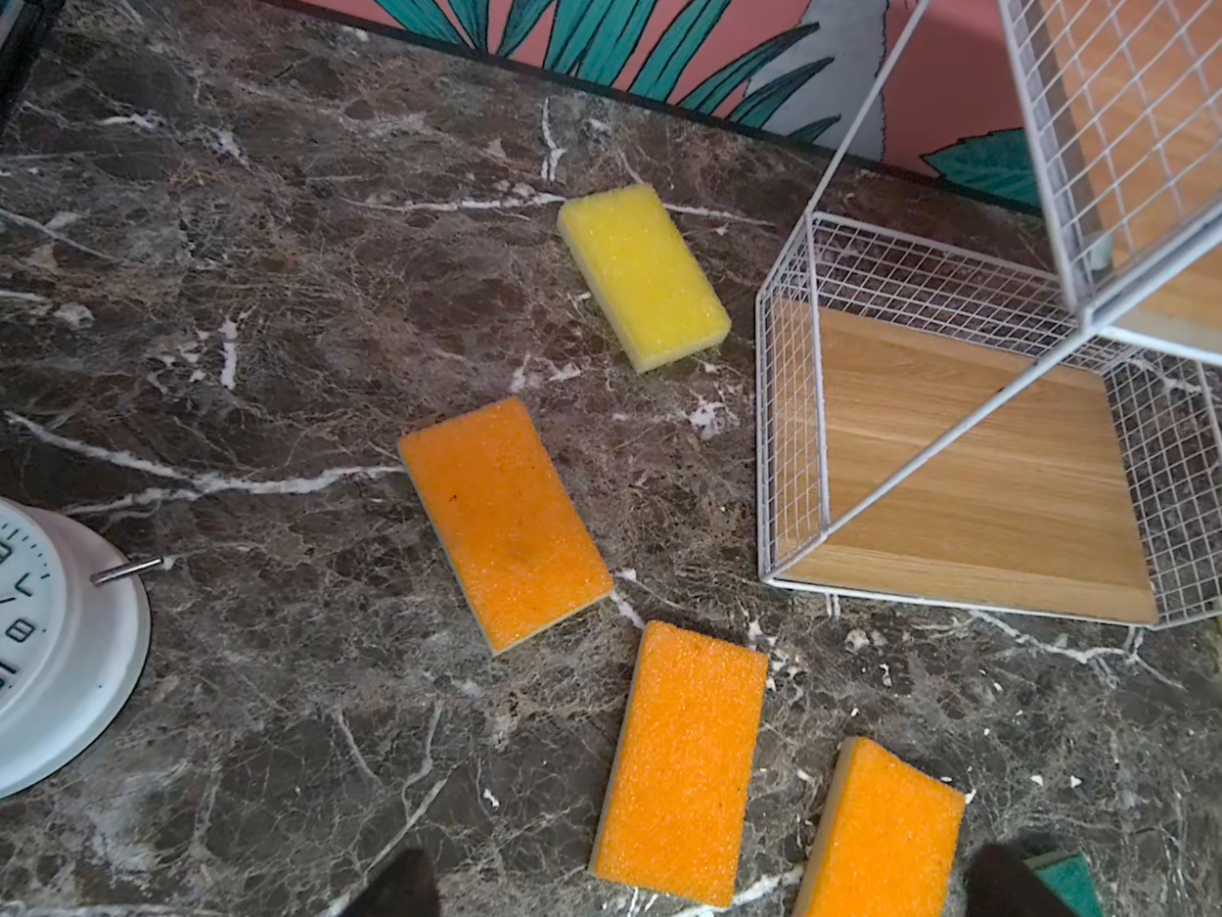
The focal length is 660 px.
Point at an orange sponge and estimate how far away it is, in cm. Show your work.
Position in the image: (530, 567)
Opposite edges: (453, 419), (555, 621)
Size in the image = √((555 - 453)² + (621 - 419)²) = 226 px
Real size ≈ 11.5 cm
Distance = focal length · real size / size in the image = 660 · 11.5 / 226 = 33.6 cm
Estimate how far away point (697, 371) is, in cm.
43.7
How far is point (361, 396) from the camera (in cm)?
36.4
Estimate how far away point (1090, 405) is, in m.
0.52
